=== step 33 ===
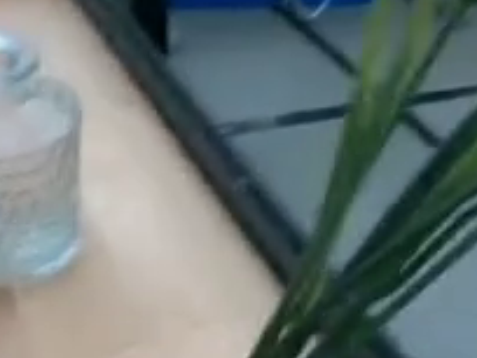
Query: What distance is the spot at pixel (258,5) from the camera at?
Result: Roughly 3076 mm.
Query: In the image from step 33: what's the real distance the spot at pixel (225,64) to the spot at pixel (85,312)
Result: 2309 mm
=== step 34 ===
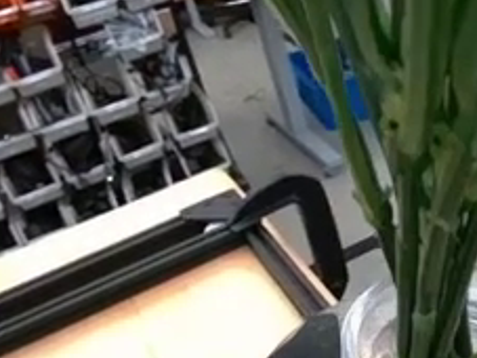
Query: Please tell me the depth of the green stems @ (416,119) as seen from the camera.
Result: I'd say 73 mm.
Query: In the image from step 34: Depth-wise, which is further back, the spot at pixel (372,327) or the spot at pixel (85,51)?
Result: The spot at pixel (85,51), it's more distant.
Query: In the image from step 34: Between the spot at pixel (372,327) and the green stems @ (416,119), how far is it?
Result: I'd say 40 mm.
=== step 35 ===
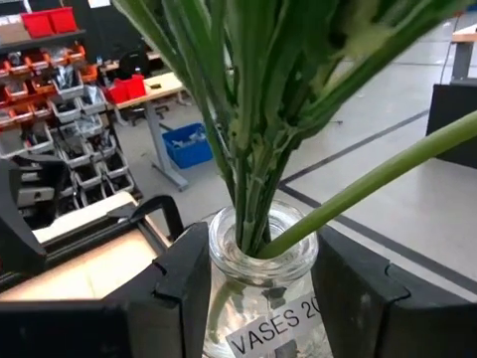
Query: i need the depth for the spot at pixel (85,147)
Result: Around 2236 mm.
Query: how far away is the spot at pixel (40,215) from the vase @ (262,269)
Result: Around 222 mm.
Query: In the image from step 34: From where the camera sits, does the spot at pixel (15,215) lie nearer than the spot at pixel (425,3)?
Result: no
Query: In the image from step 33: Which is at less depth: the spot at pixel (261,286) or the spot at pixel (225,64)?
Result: Going with the spot at pixel (261,286).
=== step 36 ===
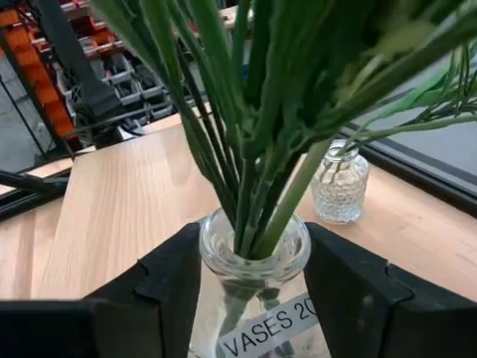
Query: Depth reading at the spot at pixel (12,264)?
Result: The spot at pixel (12,264) sits about 413 mm away.
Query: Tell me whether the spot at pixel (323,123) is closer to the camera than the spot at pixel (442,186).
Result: yes
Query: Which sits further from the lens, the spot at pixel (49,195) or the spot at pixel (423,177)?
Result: The farther one is the spot at pixel (49,195).
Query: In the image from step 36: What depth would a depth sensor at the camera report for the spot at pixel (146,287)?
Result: Looks like 61 mm.
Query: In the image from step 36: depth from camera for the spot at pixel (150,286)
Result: About 62 mm.
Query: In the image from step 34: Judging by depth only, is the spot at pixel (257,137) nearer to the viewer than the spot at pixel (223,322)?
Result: no
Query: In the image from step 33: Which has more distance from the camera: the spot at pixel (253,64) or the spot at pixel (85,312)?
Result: That would be the spot at pixel (253,64).
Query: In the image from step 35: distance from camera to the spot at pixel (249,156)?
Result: Close to 79 mm.
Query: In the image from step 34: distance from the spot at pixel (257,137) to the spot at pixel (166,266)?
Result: About 2401 mm.
